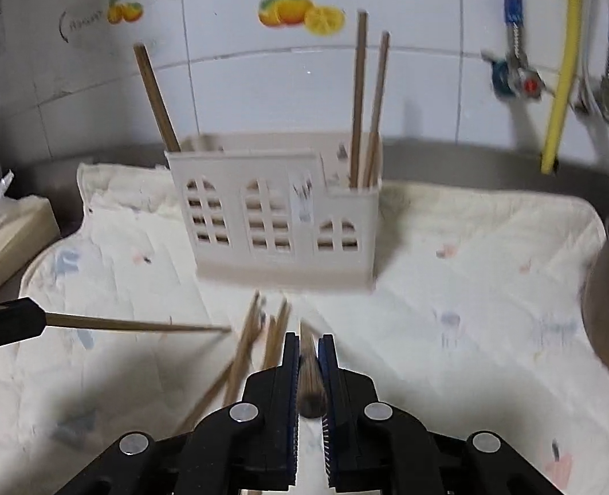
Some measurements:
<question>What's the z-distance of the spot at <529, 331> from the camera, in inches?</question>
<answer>11 inches</answer>
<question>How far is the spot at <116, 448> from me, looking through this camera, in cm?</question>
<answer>6 centimetres</answer>
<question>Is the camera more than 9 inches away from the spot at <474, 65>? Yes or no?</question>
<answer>Yes</answer>
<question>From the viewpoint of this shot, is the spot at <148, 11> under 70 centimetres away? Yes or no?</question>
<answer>Yes</answer>
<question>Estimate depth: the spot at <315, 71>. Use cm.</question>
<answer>37 centimetres</answer>
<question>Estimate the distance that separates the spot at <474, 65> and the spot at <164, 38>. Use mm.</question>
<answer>380 millimetres</answer>
